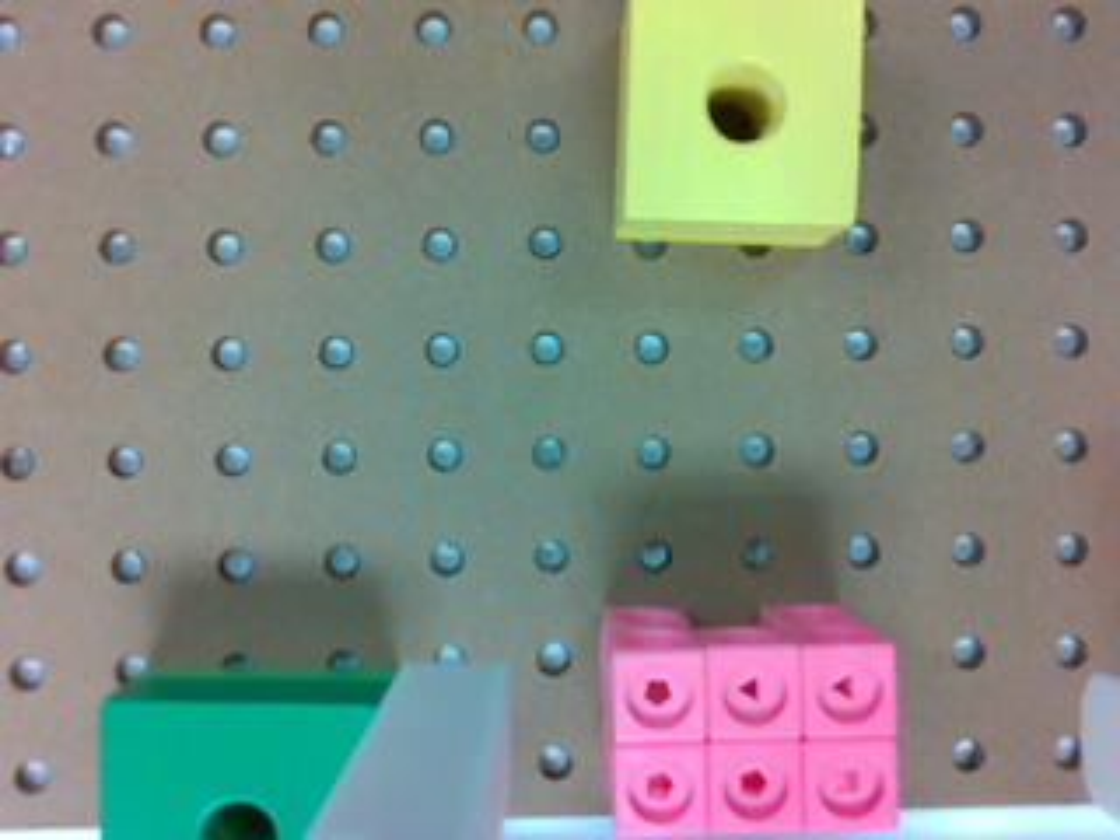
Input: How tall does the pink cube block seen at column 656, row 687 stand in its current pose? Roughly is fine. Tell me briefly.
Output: I'd say 0.04 m.
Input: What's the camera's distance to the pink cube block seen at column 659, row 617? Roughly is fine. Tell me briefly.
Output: The camera is 0.25 m from the pink cube block seen at column 659, row 617.
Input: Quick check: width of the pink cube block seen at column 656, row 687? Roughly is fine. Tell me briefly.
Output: Approximately 0.02 m.
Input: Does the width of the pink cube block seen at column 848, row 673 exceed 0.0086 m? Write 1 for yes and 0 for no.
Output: 1
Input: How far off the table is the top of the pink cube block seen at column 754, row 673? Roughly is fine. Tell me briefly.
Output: It reaches 0.04 m.
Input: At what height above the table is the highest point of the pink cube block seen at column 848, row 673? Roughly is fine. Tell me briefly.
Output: Its top is 0.04 m up.
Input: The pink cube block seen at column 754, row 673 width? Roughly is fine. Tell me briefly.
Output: It measures about 0.02 m.
